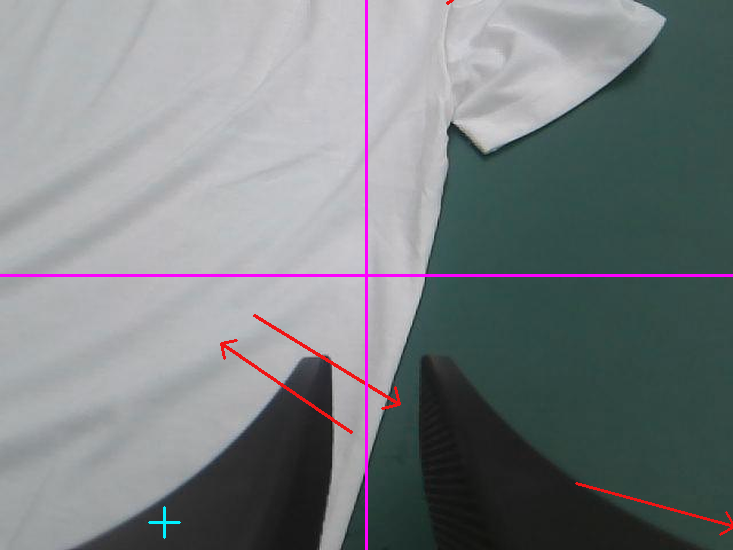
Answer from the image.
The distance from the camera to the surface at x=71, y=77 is forty centimetres.
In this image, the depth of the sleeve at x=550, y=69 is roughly thirty-eight centimetres.
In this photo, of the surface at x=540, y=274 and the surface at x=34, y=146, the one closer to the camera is the surface at x=540, y=274.
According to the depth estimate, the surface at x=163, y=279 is thirty-four centimetres from the camera.
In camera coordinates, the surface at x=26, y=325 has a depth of thirty-three centimetres.
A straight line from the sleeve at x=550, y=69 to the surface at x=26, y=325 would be thirty-six centimetres long.
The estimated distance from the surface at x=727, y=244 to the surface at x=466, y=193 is fourteen centimetres.
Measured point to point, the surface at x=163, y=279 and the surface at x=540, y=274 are twenty-two centimetres apart.
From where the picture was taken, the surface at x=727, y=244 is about thirty-one centimetres away.
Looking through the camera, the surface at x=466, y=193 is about thirty-five centimetres away.
